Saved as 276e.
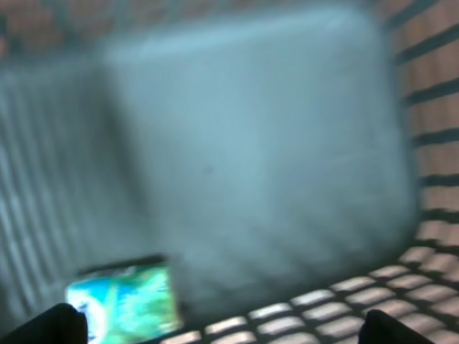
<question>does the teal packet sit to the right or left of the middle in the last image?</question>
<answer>Left</answer>
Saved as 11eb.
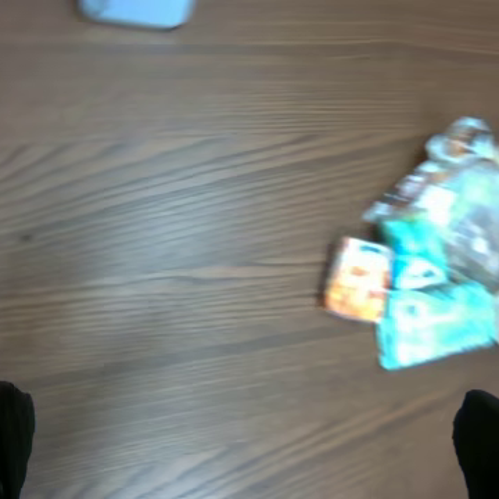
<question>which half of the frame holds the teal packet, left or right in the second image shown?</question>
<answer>Right</answer>
